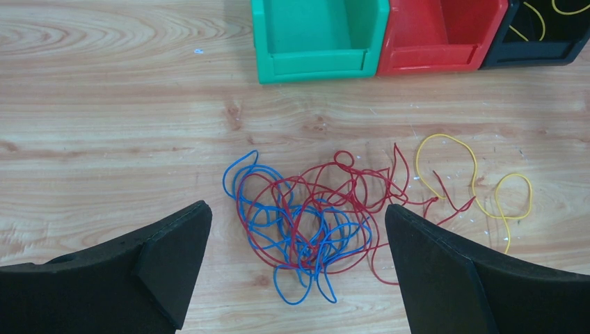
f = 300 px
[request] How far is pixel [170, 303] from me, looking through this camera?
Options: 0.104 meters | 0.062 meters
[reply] 0.104 meters
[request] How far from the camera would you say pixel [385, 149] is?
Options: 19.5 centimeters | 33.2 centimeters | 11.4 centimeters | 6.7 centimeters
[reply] 33.2 centimeters
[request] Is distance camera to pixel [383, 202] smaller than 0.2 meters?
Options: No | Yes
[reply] No
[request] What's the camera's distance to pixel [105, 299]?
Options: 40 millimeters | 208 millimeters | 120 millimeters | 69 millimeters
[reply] 69 millimeters
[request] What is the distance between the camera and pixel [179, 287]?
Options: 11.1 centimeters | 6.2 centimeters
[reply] 11.1 centimeters
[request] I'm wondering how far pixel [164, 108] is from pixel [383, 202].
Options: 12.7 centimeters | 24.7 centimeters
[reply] 24.7 centimeters
